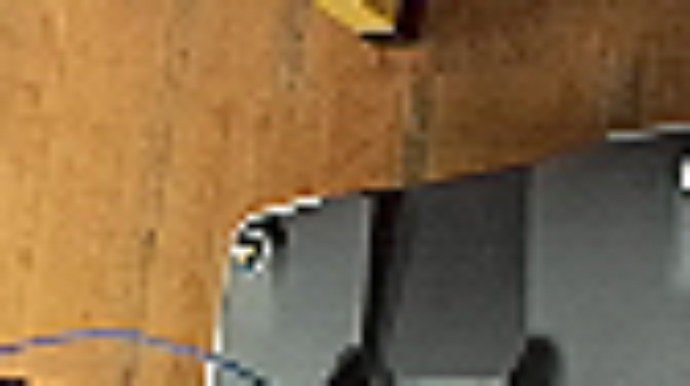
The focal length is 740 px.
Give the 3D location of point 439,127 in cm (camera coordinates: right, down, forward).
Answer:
(14.0, -9.6, 109.1)

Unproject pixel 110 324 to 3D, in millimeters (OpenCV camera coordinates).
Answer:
(-446, 256, 1471)

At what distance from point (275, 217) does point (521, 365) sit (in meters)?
0.38

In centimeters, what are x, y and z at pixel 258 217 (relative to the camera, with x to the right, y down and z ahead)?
(-10.0, 3.0, 89.5)

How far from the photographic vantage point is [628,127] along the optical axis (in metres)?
0.91

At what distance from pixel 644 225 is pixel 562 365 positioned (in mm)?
135

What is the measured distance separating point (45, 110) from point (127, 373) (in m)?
0.73

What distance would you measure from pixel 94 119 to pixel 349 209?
1.04 m

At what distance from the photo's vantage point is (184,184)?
143.2cm

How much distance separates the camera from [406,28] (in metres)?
1.16

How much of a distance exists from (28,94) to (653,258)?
1675mm

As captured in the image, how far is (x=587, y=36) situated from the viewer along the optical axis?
978mm

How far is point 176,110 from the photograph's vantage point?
1500 mm

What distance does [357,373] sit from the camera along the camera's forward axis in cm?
73.2

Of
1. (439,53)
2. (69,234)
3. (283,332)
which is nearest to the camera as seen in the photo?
(283,332)

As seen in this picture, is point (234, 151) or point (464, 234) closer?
point (464, 234)

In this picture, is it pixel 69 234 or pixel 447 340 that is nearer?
pixel 447 340

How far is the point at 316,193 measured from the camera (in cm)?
121.4

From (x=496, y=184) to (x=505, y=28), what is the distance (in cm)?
39.0

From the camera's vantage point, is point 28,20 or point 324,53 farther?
point 28,20

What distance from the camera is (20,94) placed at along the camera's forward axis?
6.292 feet

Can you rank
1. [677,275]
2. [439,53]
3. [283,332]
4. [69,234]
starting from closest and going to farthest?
[677,275], [283,332], [439,53], [69,234]

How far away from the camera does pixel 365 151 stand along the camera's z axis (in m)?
1.17
